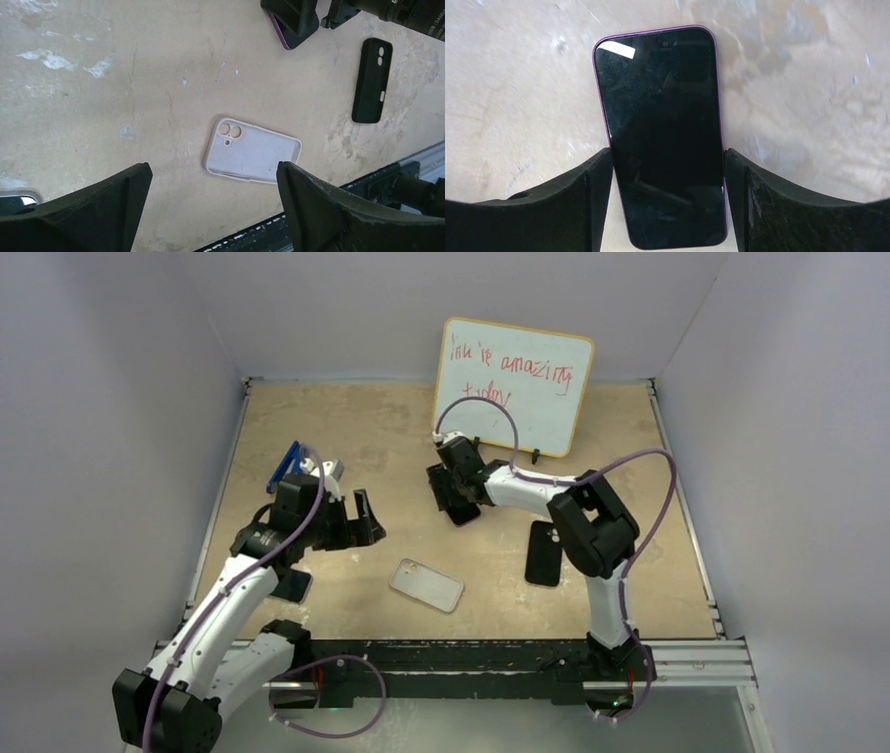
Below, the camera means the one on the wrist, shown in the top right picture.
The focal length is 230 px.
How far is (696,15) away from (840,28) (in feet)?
0.277

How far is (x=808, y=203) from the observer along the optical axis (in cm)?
6.1

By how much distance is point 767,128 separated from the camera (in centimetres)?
14.8

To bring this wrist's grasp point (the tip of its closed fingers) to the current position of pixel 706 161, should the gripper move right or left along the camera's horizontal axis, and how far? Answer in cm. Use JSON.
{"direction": "right", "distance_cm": 2.4}

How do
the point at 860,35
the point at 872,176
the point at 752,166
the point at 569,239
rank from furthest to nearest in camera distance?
the point at 872,176
the point at 860,35
the point at 752,166
the point at 569,239

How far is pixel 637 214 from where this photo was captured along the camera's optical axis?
159mm

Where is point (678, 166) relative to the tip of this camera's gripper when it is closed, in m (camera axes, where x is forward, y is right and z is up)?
(0.000, 0.006, -0.009)

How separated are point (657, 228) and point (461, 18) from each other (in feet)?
0.587

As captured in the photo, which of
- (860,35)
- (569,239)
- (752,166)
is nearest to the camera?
(569,239)

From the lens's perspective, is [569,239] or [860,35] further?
[860,35]

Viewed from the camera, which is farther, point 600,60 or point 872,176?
point 872,176

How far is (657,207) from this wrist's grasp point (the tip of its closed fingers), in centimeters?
4.0

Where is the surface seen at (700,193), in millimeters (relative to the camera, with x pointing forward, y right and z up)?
(155, 19, -44)

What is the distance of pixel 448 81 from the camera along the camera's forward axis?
5.60 inches

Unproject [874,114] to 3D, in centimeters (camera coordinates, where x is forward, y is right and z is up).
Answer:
(14.4, 13.0, 1.0)

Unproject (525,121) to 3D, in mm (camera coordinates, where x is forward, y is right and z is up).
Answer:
(148, -96, 6)

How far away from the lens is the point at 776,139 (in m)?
0.149

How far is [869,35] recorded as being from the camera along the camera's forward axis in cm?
13.3

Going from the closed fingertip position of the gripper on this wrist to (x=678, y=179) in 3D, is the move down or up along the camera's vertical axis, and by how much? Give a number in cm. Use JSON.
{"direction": "down", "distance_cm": 1.8}

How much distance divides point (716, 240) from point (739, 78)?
0.115 m

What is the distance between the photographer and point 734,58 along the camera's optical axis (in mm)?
137

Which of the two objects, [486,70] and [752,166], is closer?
[752,166]

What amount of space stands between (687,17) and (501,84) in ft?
0.403

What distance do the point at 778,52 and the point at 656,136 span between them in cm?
9.0

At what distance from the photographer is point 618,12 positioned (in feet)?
0.429

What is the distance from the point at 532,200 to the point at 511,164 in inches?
4.45

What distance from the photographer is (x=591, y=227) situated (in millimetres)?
103
